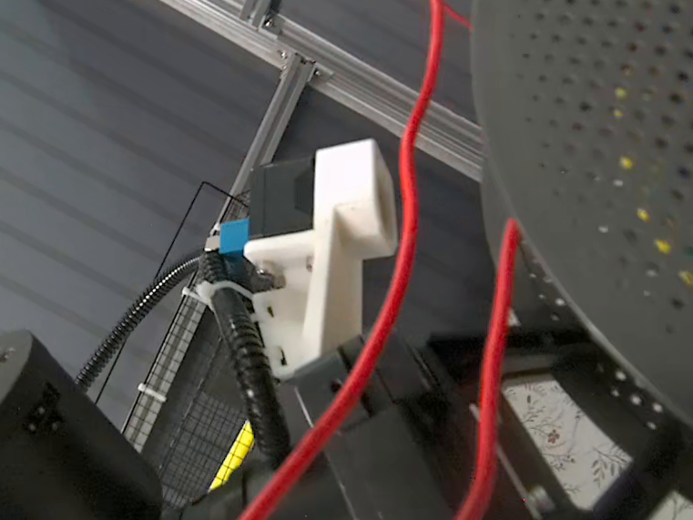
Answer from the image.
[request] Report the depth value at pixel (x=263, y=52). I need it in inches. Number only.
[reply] 34.2
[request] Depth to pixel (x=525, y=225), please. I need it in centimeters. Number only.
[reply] 13.8
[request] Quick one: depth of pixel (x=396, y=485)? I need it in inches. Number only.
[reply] 5.5
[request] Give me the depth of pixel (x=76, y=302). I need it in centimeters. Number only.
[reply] 70.9
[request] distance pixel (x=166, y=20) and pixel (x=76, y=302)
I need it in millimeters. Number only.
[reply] 394
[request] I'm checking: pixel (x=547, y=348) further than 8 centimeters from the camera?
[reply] yep
